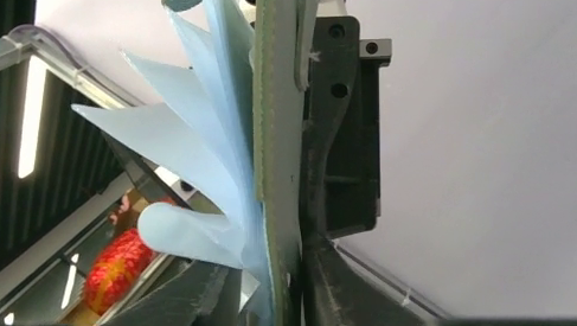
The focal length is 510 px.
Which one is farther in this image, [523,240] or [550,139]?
[523,240]

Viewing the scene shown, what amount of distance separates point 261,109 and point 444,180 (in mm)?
578

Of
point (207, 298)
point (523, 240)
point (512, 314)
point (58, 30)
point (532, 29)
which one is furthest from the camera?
point (58, 30)

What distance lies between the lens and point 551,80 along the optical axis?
0.55 meters

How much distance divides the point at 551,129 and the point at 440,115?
0.12 meters

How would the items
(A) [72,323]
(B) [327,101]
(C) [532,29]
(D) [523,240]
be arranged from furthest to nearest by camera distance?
(A) [72,323], (D) [523,240], (C) [532,29], (B) [327,101]

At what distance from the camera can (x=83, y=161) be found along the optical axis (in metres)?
4.08

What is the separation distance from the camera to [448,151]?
0.64 m

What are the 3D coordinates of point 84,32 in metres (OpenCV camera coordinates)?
(-0.310, -0.198, 0.777)

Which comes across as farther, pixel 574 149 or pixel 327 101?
pixel 574 149

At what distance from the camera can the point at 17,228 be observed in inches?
147.54

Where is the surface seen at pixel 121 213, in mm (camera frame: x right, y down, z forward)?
(-1393, 425, 4237)

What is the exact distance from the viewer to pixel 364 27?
600 millimetres

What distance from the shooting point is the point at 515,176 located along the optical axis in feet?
2.03

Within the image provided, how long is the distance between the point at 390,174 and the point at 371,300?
615mm

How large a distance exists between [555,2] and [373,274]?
44.6 centimetres

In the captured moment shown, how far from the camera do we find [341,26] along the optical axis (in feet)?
0.76

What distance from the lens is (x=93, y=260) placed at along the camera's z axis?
168.32 inches

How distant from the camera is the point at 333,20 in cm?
23.3

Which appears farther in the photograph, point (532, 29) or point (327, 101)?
point (532, 29)

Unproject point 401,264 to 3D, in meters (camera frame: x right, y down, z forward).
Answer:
(0.168, 0.153, 0.767)

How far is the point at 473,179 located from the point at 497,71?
0.473ft

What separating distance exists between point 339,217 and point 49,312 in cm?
428.2
